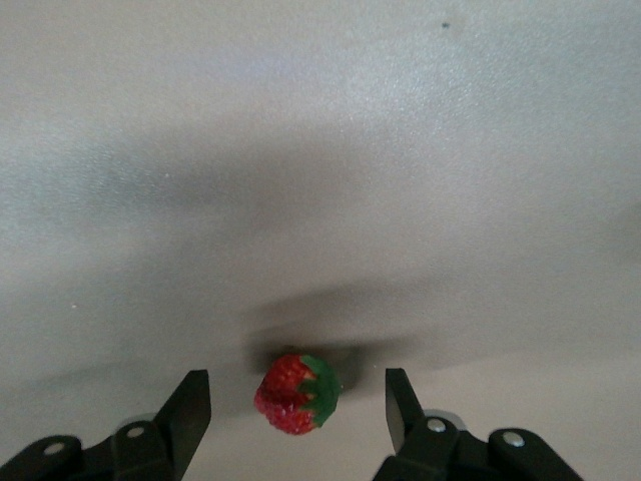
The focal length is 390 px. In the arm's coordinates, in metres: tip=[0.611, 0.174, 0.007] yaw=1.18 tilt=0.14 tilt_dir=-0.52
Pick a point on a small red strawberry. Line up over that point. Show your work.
Small red strawberry: pixel (298, 390)
Where the gripper would land: (297, 383)
Error right in the image: about 0.002 m
Error up in the image: about 0.003 m
Image right, in the arm's axes = (cos(yaw), sin(yaw)) = (cos(1.18), sin(1.18)) = (0.381, 0.925)
Image up, in the arm's axes = (-sin(yaw), cos(yaw)) = (-0.925, 0.381)
Move = error right * image right + error up * image up = 0.002 * (0.381, 0.925) + 0.003 * (-0.925, 0.381) = (-0.002, 0.003) m
New position = tip + move = (0.611, 0.174) + (-0.002, 0.003) = (0.609, 0.177) m
Length of the move = sqrt((-0.002)^2 + 0.003^2) = 0.004 m
Already lined up (within 0.02 m)? 0.004 < 0.02, so yes
